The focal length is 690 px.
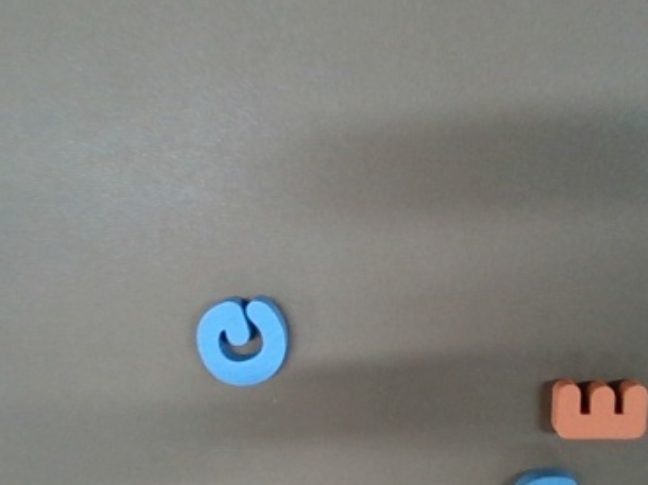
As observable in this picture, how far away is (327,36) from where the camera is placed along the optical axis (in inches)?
9.29

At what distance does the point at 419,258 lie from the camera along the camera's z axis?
24.3 centimetres

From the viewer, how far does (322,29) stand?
0.774ft

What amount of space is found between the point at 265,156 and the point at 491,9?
0.295 ft

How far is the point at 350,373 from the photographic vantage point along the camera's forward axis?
249 millimetres

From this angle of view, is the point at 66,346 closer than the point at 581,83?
No

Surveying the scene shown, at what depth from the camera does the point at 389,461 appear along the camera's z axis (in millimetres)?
252

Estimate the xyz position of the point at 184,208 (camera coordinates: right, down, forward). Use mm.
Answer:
(-49, -12, 245)

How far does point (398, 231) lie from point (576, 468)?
111 mm

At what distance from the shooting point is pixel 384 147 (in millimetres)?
239

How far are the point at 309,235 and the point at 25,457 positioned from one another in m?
0.141

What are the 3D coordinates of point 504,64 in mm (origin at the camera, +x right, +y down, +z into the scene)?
(60, -59, 234)

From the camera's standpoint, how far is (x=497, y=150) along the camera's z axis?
237mm

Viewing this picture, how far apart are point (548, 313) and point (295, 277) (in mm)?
91

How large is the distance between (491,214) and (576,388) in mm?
69

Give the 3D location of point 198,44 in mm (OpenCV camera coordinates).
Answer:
(-43, -67, 238)

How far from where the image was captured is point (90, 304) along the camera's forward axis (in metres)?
0.251

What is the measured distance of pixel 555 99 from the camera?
23.4 cm

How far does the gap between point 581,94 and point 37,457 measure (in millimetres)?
240
